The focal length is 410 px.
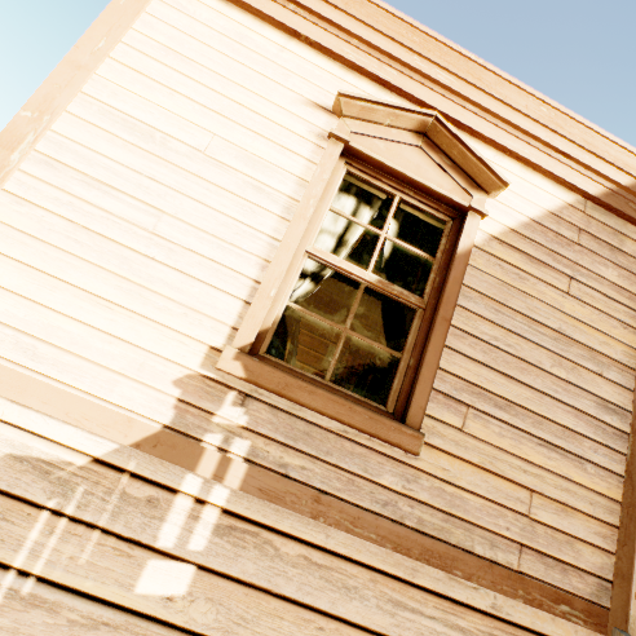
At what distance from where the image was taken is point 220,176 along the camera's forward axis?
2.68 meters

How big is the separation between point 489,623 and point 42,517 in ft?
7.98

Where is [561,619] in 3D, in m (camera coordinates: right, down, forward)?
(1.44, 1.78, 2.38)

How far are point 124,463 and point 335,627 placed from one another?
137 cm

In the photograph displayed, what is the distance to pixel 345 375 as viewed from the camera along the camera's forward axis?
5784 mm

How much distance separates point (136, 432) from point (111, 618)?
2.77 ft

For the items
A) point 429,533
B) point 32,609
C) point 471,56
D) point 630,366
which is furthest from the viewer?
point 471,56

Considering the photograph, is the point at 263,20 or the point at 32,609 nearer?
the point at 32,609

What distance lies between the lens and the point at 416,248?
3236 millimetres

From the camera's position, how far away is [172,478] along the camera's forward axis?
2.08m

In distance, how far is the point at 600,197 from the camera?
3449 mm

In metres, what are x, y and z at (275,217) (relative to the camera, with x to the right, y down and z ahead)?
(-0.27, -0.64, 2.69)

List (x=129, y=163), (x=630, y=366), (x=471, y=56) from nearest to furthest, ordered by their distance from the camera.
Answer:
(x=129, y=163)
(x=630, y=366)
(x=471, y=56)

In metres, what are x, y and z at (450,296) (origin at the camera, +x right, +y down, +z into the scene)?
(0.90, -0.14, 2.83)

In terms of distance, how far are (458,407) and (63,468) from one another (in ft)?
7.35

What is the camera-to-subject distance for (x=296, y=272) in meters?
2.74

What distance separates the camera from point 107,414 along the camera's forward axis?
6.81 ft

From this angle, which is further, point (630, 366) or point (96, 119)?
point (630, 366)

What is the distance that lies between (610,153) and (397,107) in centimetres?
188

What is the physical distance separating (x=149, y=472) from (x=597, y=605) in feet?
9.09

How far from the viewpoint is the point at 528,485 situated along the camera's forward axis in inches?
102

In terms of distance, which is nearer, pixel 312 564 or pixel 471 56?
pixel 312 564

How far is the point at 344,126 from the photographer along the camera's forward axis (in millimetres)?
3028
